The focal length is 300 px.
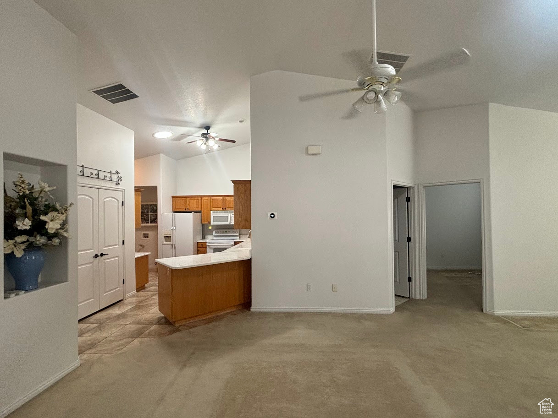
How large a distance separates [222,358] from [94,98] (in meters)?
3.82

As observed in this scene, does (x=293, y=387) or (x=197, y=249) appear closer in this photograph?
(x=293, y=387)

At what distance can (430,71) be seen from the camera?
232cm

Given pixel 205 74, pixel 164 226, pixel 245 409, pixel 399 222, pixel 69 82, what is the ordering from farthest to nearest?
pixel 164 226 → pixel 399 222 → pixel 205 74 → pixel 69 82 → pixel 245 409

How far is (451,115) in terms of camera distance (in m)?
4.75

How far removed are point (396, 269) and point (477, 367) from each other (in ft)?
8.61

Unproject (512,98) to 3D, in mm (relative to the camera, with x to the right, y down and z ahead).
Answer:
(3252, -1537, 4152)

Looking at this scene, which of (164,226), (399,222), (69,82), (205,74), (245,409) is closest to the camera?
(245,409)

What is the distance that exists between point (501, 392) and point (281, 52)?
4.18 m

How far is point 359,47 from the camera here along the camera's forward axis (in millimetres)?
3510

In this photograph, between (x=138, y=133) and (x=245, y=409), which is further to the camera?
(x=138, y=133)

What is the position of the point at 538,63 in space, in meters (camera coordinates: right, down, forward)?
(2.86, -1.61, 3.29)

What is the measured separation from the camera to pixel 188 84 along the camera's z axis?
165 inches

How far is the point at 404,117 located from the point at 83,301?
558cm

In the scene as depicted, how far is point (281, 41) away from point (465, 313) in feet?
14.9

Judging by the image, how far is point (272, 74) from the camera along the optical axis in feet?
14.6

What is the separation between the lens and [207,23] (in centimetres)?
299

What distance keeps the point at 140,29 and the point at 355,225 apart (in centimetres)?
349

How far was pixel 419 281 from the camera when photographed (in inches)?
203

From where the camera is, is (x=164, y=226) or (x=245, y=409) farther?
(x=164, y=226)

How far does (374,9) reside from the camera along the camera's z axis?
8.04 ft

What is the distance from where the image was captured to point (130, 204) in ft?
18.0

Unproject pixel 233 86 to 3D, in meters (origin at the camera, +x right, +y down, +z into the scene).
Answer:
(-0.70, -1.89, 4.61)
